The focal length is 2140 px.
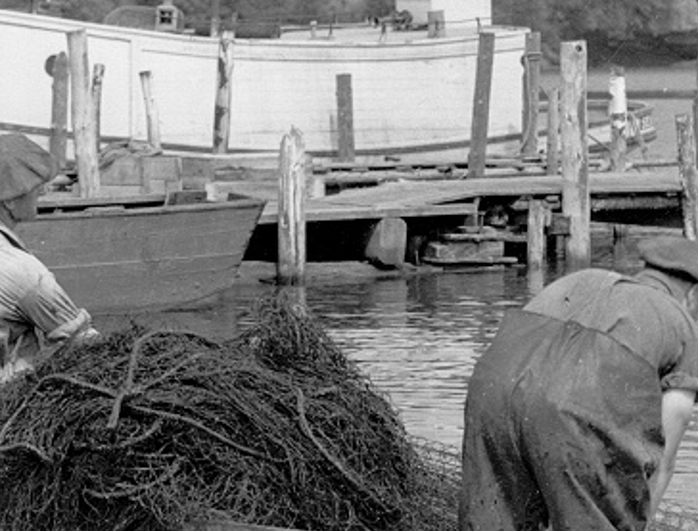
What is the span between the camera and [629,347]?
6024 mm

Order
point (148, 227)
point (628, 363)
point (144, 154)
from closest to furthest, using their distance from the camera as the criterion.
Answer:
point (628, 363) < point (148, 227) < point (144, 154)

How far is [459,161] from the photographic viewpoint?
97.8 feet

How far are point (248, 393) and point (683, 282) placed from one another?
51.0 inches

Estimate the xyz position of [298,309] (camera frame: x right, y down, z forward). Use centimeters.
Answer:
(-16, 14, 671)

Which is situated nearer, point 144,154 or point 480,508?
point 480,508

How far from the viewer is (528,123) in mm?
31070

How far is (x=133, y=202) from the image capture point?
19265mm

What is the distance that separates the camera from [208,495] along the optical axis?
6.07m

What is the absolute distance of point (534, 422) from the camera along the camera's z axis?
237 inches

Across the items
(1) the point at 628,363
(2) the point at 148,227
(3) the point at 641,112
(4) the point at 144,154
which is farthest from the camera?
(3) the point at 641,112

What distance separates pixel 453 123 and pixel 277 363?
82.2 ft

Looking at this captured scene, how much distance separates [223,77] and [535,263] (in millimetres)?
7173

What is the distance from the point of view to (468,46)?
31.7 meters

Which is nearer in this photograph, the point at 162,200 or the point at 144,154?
the point at 162,200

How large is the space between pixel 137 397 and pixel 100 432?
15cm

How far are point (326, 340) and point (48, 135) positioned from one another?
18.8m

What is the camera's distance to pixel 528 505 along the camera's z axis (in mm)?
6260

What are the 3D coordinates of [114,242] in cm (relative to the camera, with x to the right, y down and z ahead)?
(-203, -20, 1845)

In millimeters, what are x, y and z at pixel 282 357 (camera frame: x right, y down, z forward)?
(-204, 284, 6607)

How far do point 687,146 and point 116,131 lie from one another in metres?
8.57

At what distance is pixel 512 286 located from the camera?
866 inches

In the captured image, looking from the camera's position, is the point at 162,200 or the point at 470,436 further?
the point at 162,200
